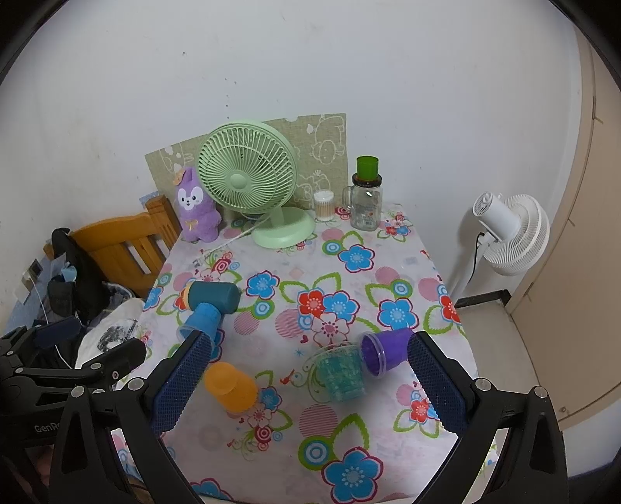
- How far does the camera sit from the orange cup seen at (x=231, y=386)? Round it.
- 0.28 m
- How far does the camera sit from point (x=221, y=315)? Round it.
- 0.47 m
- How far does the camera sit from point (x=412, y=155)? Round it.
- 0.60 m
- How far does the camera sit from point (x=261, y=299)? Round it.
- 0.49 m
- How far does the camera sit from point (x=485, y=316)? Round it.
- 1.13 m
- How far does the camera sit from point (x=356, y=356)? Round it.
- 0.32 m
